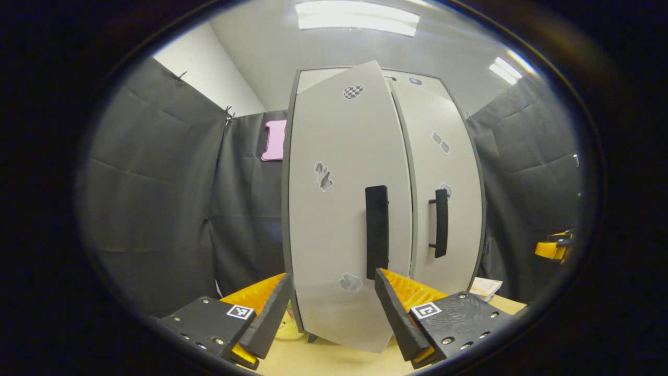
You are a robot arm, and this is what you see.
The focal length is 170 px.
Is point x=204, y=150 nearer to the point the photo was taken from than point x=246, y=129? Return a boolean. true
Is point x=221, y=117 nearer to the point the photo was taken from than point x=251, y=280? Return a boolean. false
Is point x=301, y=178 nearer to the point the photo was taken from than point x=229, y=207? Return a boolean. true
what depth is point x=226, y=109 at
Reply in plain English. Around 981 millimeters.
